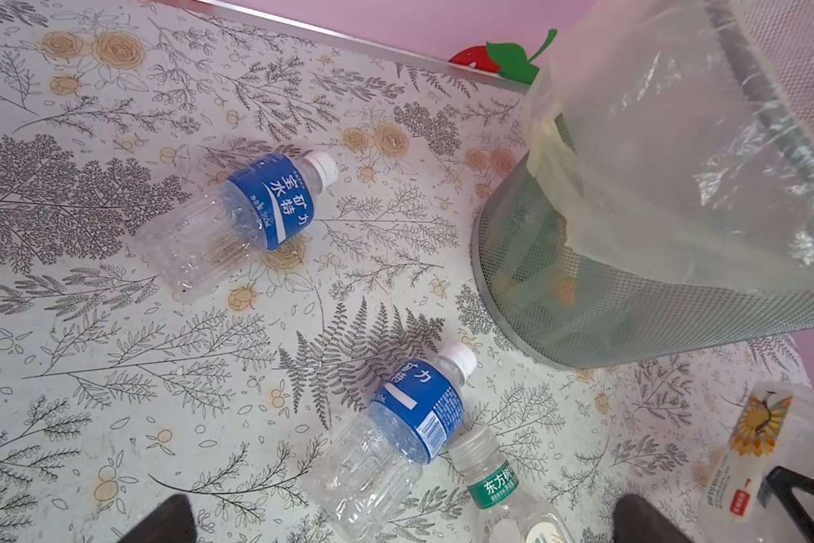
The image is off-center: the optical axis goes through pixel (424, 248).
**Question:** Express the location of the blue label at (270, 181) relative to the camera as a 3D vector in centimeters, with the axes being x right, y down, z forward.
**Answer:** (-10.6, -6.5, 33.0)

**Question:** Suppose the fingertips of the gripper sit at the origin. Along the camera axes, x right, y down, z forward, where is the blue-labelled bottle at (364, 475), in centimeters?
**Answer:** (-3.3, 9.4, 23.6)

